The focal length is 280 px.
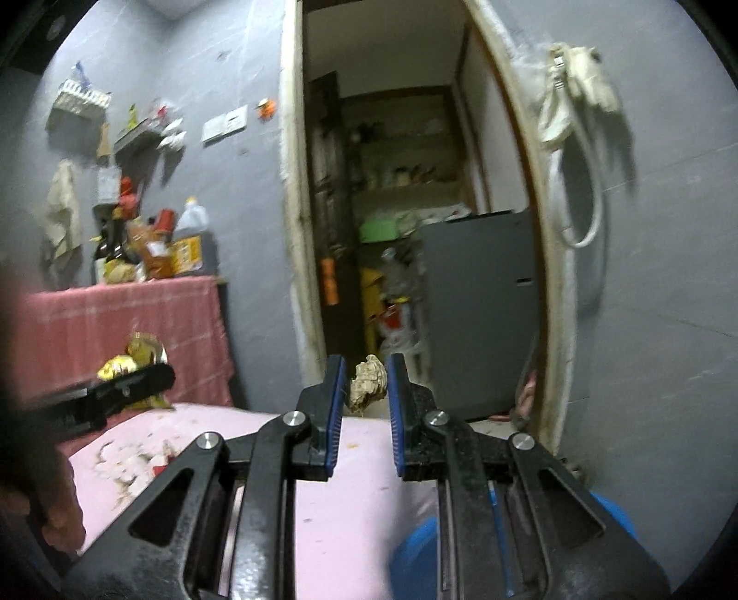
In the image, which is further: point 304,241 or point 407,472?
point 304,241

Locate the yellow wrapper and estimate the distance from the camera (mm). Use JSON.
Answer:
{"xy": [134, 360], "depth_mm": 145}

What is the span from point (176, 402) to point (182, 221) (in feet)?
1.682

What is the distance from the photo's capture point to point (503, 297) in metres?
1.014

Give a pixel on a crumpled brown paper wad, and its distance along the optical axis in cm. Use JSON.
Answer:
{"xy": [367, 381], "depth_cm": 11.8}

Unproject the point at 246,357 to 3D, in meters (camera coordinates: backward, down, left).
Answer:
(-0.781, 0.190, 0.349)

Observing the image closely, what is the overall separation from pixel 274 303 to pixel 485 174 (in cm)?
157.3

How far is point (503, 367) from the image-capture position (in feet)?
3.388

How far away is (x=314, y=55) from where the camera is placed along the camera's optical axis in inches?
51.08

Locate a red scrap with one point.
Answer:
[159,464]

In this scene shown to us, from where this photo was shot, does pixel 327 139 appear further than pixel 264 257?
Yes

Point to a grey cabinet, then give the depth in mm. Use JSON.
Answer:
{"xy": [480, 314], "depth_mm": 1030}

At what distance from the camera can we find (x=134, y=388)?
0.351 ft

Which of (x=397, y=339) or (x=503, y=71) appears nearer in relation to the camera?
(x=503, y=71)

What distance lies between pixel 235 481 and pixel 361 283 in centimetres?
160.1

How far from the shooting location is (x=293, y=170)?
2.372 ft

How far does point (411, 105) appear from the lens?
1.845m

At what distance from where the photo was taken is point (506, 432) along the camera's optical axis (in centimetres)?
95.9

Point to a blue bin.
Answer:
[415,549]

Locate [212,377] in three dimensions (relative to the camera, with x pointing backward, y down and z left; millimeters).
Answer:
(-637, 218, 390)

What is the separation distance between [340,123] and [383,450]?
5.639ft

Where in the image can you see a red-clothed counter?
(139,333)

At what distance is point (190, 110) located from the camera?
0.746 meters
